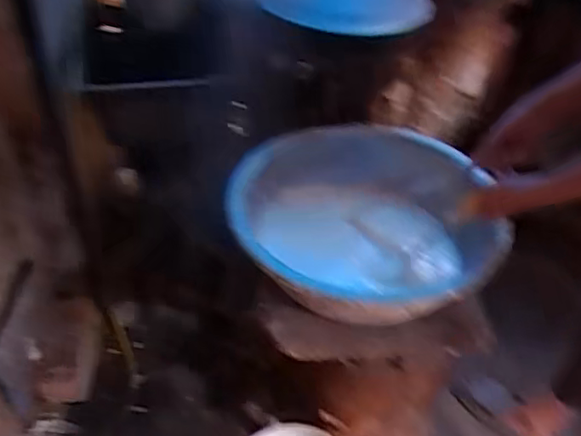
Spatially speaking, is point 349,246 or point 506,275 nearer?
point 349,246

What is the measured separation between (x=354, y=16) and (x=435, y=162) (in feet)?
1.60

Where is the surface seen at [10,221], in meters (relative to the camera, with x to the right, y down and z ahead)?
(-0.673, 0.009, 1.473)

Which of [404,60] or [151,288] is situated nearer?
[404,60]

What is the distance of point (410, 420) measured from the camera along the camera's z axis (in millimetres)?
1380

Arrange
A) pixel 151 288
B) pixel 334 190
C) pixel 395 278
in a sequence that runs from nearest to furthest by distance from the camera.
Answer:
pixel 395 278 < pixel 334 190 < pixel 151 288

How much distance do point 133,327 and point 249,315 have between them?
395mm

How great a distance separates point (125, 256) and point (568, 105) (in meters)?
1.24

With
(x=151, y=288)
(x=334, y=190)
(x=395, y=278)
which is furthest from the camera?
(x=151, y=288)

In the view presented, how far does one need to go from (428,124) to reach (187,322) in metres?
1.14

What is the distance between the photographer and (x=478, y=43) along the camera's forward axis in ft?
6.83

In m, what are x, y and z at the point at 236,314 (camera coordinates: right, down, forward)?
(-0.149, 0.265, 1.682)

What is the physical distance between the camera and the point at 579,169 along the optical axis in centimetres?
90.5

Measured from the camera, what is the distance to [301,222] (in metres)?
1.42

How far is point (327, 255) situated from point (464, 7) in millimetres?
874

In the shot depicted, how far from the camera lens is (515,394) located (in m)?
1.60

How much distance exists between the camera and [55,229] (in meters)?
1.65

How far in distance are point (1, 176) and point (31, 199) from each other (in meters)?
0.16

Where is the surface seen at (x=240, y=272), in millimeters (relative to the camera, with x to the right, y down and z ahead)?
(-134, 147, 1638)

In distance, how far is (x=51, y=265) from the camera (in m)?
1.69

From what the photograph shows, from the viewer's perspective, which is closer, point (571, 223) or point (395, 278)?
point (395, 278)

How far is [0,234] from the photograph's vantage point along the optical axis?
1.42 m

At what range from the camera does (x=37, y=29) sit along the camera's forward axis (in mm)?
1357
